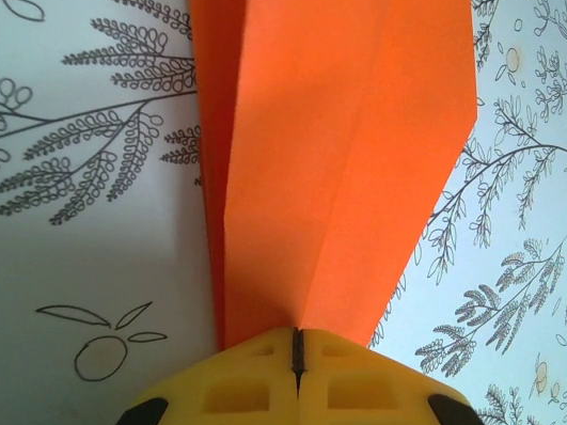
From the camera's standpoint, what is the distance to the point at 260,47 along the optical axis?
8.2cm

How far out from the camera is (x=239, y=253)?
0.280ft

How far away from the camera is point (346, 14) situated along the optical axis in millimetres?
92

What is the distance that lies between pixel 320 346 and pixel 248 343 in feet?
0.05

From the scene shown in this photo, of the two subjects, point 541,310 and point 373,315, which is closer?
point 373,315

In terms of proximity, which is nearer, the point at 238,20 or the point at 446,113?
the point at 238,20

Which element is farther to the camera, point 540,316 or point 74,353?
point 540,316

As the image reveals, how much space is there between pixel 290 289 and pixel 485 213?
88mm

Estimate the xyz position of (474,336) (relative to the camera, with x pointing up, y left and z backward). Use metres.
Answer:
(-0.044, -0.067, -0.146)

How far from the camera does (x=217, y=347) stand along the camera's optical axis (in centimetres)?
8.7

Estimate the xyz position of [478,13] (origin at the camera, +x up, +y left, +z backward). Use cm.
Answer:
(6.6, -6.5, -13.4)

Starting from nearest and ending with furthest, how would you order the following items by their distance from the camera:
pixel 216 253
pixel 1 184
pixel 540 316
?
pixel 1 184 < pixel 216 253 < pixel 540 316

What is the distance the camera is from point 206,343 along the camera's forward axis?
8.5cm

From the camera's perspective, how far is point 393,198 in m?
0.11

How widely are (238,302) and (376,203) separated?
4.5 cm

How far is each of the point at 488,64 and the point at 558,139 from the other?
0.07m

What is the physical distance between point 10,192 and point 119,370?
3.6cm

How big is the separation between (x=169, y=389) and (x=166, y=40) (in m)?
0.06

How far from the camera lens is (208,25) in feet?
0.25

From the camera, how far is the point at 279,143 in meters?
0.09

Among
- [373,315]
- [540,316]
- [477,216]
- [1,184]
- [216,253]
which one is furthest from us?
[540,316]

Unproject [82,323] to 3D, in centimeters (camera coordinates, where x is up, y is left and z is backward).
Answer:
(-1.9, 3.4, -7.1)

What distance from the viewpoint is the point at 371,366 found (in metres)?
0.07
